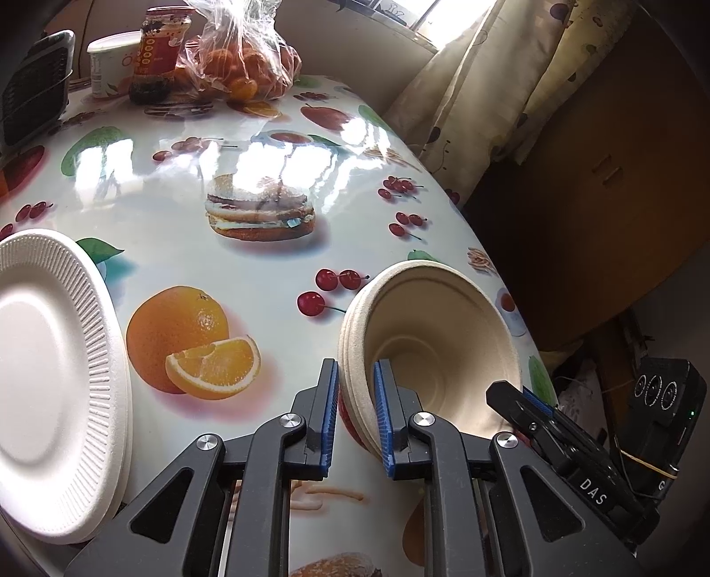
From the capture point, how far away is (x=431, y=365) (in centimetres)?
19.1

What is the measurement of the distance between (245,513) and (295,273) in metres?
0.163

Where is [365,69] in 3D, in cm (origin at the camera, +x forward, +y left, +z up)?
(50.3, -3.1, 57.2)

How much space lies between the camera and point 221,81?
238 millimetres

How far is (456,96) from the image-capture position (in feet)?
1.357

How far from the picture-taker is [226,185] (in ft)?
0.653

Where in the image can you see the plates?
(49, 377)

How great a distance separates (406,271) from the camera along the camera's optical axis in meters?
0.155

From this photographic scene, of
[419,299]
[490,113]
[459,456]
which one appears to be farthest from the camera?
[490,113]

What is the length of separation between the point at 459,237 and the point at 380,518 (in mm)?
317

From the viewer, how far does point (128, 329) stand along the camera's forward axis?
4.57 inches

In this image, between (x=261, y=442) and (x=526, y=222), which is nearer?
(x=261, y=442)

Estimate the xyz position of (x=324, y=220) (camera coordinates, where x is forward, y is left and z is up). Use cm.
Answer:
(23.4, 2.5, 6.9)

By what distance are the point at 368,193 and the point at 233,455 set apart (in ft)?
0.924

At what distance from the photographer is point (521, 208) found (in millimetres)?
789

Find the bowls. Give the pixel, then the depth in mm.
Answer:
(437, 351), 192 mm

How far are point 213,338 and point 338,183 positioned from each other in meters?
0.207

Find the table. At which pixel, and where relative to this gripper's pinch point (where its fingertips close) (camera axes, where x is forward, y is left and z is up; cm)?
(187, 266), offset (2.2, 10.7, 5.5)

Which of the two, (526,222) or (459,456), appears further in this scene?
(526,222)

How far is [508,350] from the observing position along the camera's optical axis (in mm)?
168
